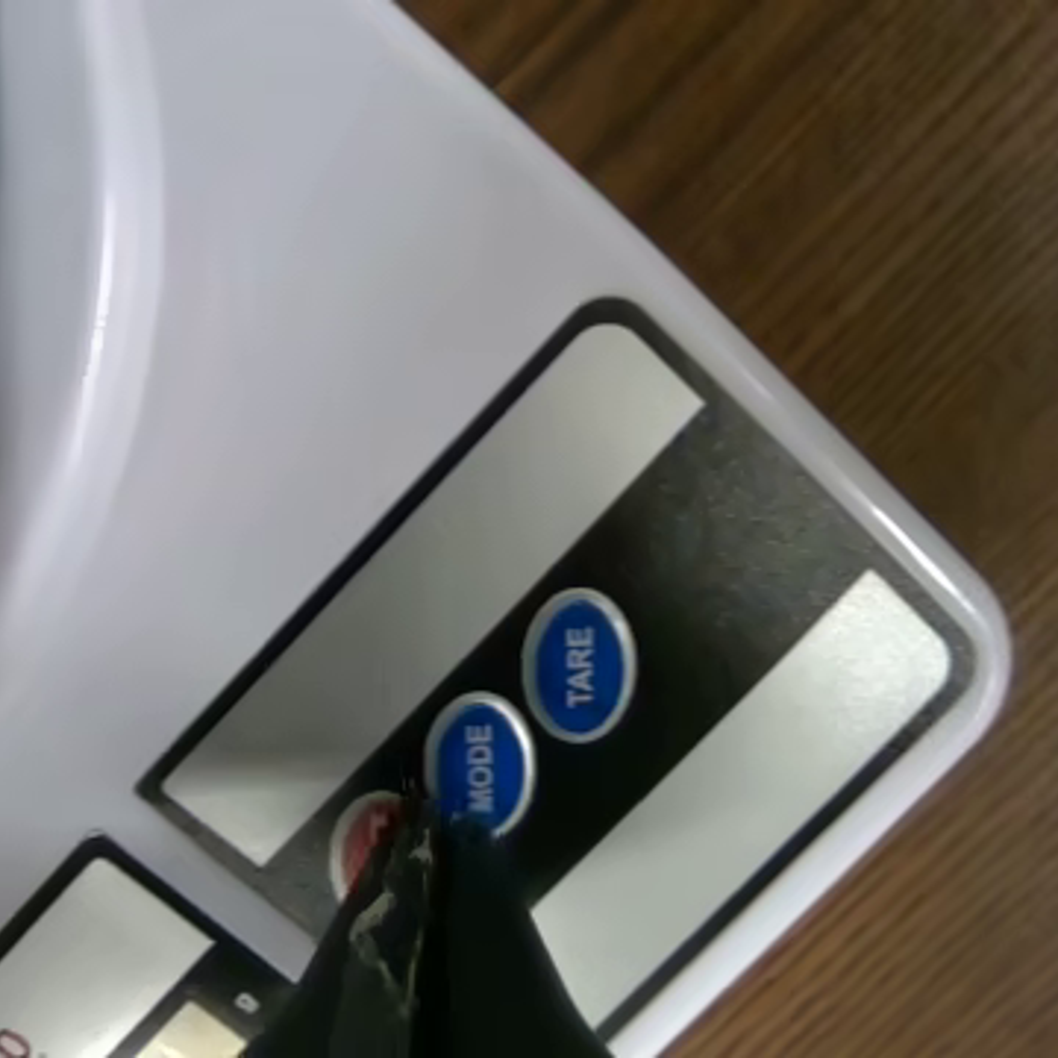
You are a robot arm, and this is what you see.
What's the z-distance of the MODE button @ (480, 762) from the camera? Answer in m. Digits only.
0.097
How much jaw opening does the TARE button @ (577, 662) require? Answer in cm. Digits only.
1.1
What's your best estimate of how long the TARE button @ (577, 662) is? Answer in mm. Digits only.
16
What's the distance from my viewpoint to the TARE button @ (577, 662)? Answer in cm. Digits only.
9.5
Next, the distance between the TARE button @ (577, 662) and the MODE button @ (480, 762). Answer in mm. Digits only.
14
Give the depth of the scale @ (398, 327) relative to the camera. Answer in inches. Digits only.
3.6
